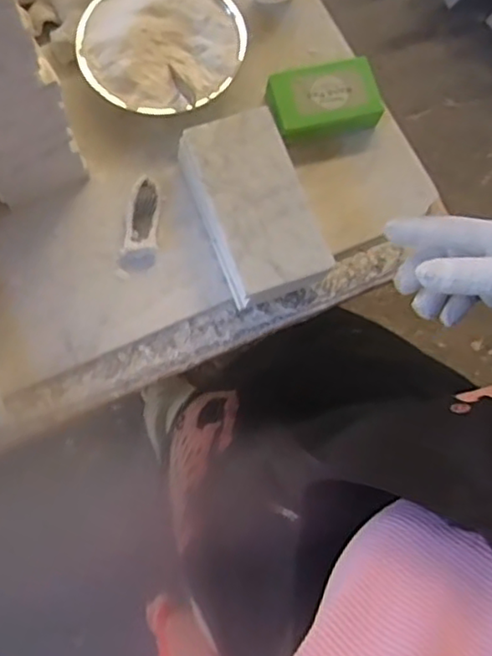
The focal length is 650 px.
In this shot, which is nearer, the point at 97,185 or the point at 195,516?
the point at 97,185

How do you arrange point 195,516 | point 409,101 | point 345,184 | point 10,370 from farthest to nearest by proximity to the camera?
point 409,101
point 195,516
point 345,184
point 10,370

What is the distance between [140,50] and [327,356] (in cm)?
37.9

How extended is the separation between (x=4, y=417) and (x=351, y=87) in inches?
16.02

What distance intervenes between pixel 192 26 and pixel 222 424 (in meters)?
0.392

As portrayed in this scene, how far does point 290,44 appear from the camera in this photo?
0.605 m

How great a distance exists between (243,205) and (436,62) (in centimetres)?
123.4

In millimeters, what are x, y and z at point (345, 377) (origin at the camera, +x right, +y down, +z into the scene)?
(104, 50, 716)

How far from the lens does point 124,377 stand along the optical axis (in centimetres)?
55.3

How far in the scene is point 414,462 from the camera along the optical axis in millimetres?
312

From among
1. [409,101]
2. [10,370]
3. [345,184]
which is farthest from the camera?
[409,101]

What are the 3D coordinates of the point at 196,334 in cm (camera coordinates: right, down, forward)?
(-4.4, 0.4, 56.1)

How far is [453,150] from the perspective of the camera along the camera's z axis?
1508 millimetres

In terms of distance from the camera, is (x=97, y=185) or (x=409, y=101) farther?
(x=409, y=101)

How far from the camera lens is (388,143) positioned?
0.590 m

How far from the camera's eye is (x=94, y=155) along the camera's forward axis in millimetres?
566

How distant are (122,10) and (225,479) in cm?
43.8

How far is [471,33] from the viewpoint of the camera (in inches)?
59.46

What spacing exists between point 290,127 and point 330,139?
39 millimetres

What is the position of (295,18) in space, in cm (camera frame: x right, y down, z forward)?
(4.9, -30.4, 61.3)

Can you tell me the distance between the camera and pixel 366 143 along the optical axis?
0.584 metres

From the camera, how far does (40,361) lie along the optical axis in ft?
1.752
